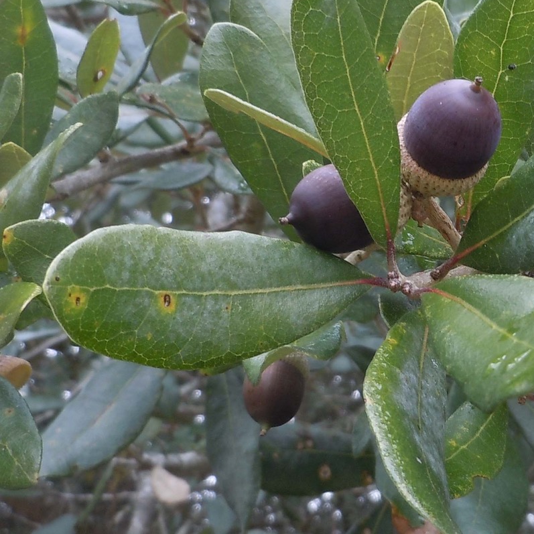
straight-line distance the textured acorn cap seen at (429, 179) to the acorn seen at (449, 137): 0.4 inches.
depth reading for the glossy green leaf seen at (346, 84): 6.1 inches.
Euclidean distance the glossy green leaf seen at (346, 84) to point (243, 72): 1.3 inches.
distance camera to the textured acorn cap seen at (429, 179): 6.4 inches.
the acorn seen at (449, 137) distance to camera: 6.1 inches.
